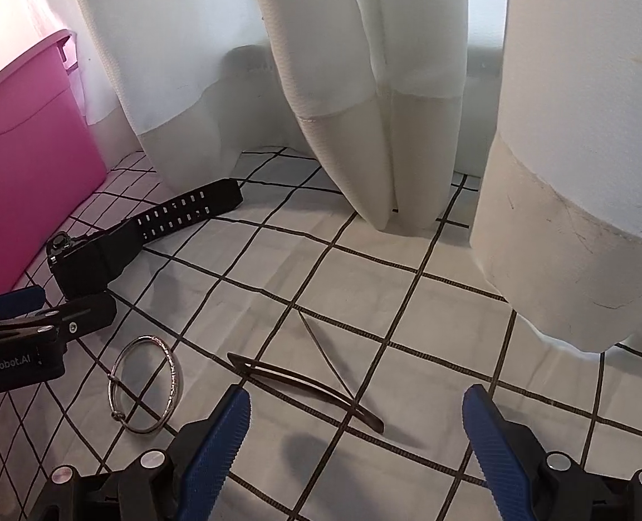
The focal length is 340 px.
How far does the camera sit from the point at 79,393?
0.150 metres

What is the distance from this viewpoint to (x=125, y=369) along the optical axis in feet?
0.506

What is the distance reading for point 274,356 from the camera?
14.2 cm

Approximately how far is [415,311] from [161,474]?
11.6cm

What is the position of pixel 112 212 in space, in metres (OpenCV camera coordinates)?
(-0.191, -0.050, 0.271)

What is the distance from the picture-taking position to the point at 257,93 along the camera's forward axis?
23.8 cm

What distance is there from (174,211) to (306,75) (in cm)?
13.4

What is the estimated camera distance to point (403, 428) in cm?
11.1

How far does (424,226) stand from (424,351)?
0.232ft

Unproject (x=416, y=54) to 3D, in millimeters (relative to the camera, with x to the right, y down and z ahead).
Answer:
(34, -83, 114)

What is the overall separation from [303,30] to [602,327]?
0.157 meters

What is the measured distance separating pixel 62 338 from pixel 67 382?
2.34 inches

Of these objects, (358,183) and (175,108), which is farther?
(175,108)

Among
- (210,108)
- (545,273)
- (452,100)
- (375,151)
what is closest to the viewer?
(545,273)

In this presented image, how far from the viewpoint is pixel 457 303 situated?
14.0cm

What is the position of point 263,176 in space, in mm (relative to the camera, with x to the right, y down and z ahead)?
(-42, -60, 239)

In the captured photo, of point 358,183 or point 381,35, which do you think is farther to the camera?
point 358,183

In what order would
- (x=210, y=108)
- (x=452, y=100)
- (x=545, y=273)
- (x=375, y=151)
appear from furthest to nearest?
(x=210, y=108) → (x=375, y=151) → (x=452, y=100) → (x=545, y=273)

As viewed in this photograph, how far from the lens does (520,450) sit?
0.066m

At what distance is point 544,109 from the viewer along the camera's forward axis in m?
0.071

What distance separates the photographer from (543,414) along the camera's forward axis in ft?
0.327

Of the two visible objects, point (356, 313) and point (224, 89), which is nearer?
point (356, 313)

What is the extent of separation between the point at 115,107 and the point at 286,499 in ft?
1.342
